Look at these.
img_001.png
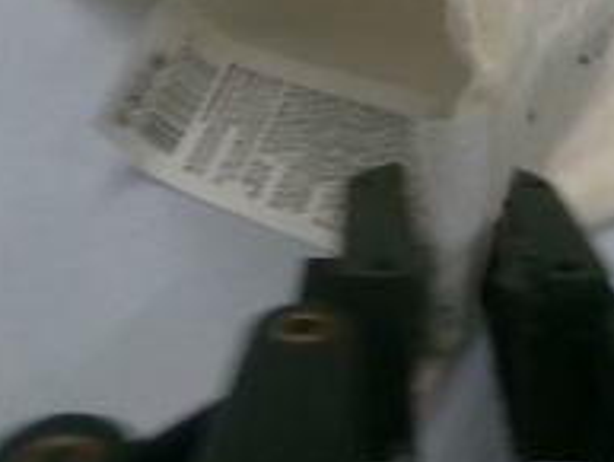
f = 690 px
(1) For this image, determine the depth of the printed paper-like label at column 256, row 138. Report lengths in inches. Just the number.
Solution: 4.3
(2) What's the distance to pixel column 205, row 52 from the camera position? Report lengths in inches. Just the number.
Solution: 4.6
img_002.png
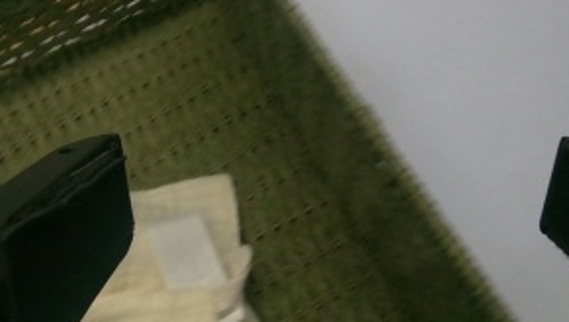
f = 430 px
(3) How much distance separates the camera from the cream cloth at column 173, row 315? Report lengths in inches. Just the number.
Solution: 8.6
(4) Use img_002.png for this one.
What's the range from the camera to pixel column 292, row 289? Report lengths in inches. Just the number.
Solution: 9.4
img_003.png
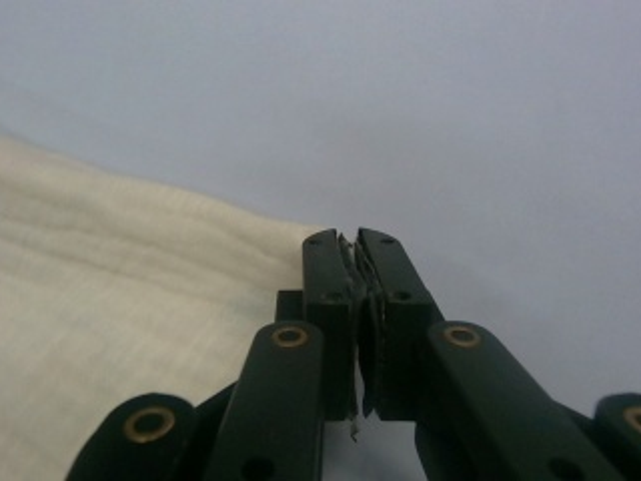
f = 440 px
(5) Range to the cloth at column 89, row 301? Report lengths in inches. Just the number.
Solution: 5.1
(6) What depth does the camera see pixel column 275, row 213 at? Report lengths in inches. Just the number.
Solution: 5.6
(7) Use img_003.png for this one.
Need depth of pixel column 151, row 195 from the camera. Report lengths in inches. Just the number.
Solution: 5.8
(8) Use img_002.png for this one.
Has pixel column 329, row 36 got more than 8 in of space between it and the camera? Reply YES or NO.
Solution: YES.
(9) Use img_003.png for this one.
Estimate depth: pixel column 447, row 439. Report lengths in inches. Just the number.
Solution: 2.6
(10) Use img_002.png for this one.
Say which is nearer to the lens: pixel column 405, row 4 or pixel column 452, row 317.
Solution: pixel column 452, row 317
